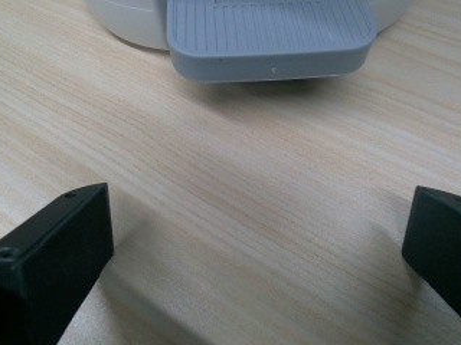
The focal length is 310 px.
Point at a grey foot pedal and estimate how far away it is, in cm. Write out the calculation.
Pixel: (271, 38)
Edges: (167, 40), (373, 40)
Apparent size = 373 − 167 = 206 px
Physical size ≈ 6.4 cm
Distance from the camera = focal length × physical size ÷ apparent size = 310 × 6.4 ÷ 206 = 9.6 cm
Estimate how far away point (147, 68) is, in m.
0.134
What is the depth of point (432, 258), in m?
0.074
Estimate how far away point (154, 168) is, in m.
0.112
